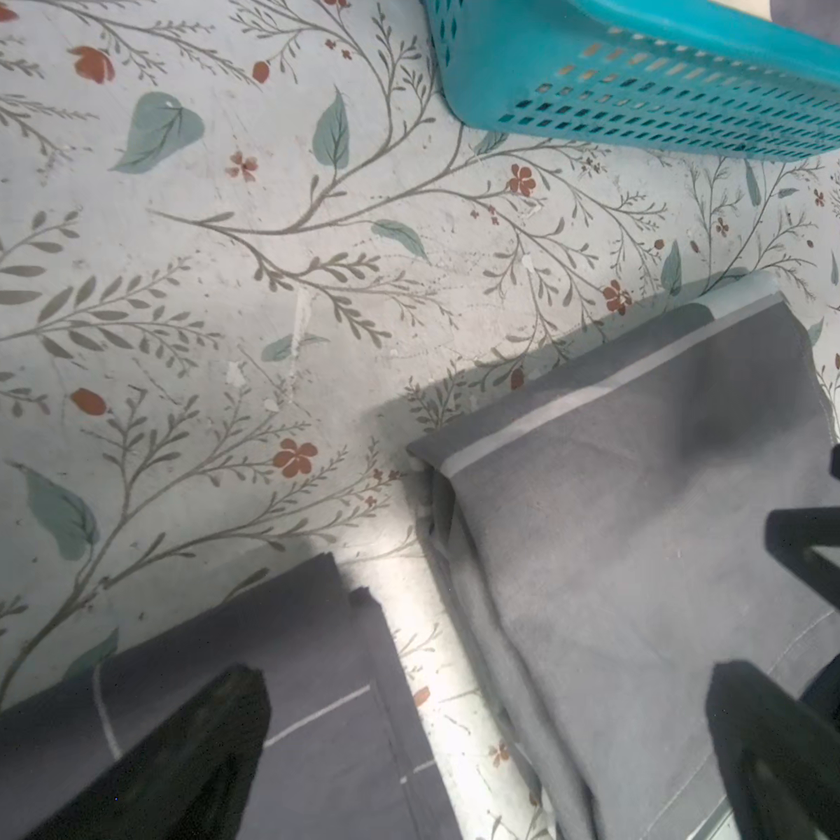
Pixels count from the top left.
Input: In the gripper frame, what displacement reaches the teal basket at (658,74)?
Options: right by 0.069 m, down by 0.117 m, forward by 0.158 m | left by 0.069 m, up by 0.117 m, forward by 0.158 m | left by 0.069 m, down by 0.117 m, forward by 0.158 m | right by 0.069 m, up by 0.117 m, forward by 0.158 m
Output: right by 0.069 m, up by 0.117 m, forward by 0.158 m
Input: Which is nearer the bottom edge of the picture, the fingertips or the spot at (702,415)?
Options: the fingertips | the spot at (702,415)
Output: the fingertips
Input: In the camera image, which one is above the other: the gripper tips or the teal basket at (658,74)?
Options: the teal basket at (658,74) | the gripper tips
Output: the teal basket at (658,74)
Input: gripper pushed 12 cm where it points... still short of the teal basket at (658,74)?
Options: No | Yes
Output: Yes
